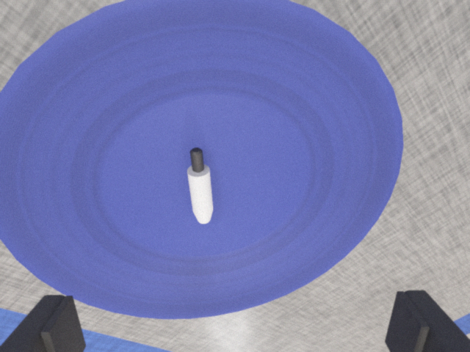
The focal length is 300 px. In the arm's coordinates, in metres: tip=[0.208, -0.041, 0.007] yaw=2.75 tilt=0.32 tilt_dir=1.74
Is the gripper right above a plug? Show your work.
Plug: pixel (200, 186)
Going straight down, the gripper lands at: (211, 193)
Gap right in the picture ~ -0.006 m
Gap up in the picture ~ 0.014 m
Picture right, in the arm's axes = (cos(yaw), sin(yaw)) = (cos(2.75), sin(2.75)) = (-0.924, 0.382)
Picture up, in the arm's axes = (-sin(yaw), cos(yaw)) = (-0.382, -0.924)
Move = gap right * picture right + gap up * picture up = -0.006 * (-0.924, 0.382) + 0.014 * (-0.382, -0.924) = (0.000, -0.015) m
Target = tip + move = (0.208, -0.041) + (0.000, -0.015) = (0.208, -0.056) m
Distance to move = sqrt(0.000**2 + (-0.015)**2) = 0.015 m
Lined up (within 0.02 m)? 0.015 < 0.02, so yes
